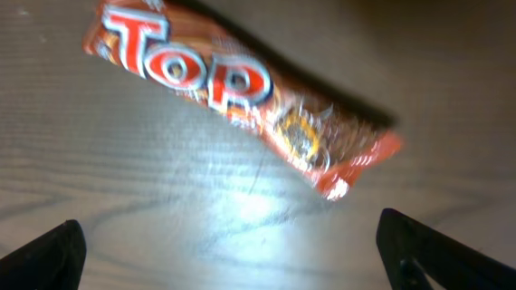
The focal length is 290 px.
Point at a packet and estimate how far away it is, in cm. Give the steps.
Position in the image: (157, 33)
Edges: (102, 0), (371, 164)
Apparent size = sqrt((371 - 102)**2 + (164 - 0)**2) = 315 px
True size ~ 16.8 cm
Depth = focal length * true size / apparent size = 290 * 16.8 / 315 = 15.5 cm
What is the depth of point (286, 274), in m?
0.219
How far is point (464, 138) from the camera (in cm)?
16.6
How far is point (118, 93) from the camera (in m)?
0.182
